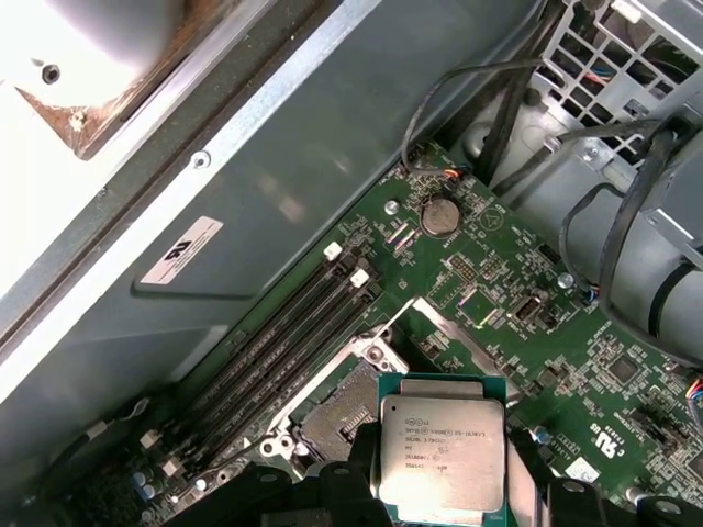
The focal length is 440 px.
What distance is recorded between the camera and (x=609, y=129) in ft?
0.709

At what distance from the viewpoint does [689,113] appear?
6.84 inches

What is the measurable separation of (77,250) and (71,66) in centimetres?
24.3

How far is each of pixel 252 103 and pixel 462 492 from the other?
0.137 metres

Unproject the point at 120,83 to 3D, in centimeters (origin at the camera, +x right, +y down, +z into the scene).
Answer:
(-15.2, -12.5, 28.5)

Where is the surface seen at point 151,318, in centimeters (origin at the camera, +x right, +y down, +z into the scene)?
(-7.6, 1.8, 16.7)

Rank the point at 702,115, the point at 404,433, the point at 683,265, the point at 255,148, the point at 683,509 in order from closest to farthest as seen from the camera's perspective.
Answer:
the point at 683,509
the point at 255,148
the point at 404,433
the point at 702,115
the point at 683,265

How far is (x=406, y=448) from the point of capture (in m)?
0.148

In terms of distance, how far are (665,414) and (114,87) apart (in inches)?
14.84

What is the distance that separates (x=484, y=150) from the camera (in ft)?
0.813

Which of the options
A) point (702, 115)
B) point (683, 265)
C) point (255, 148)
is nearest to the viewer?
point (255, 148)

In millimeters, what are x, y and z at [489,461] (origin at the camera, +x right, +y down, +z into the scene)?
(47, 64, 146)

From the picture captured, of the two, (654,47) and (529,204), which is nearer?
(654,47)

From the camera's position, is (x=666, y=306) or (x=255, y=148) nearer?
(x=255, y=148)

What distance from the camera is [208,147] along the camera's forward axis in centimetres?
10.2

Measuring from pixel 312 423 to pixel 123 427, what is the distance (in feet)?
0.352

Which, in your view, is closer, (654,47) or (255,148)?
(255,148)

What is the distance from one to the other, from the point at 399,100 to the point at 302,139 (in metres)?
0.061

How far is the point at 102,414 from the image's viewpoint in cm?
21.3

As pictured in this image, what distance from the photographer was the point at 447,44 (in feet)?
0.580

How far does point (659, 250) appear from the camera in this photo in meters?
0.232

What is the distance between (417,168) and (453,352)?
102 millimetres

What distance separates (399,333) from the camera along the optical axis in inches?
9.39
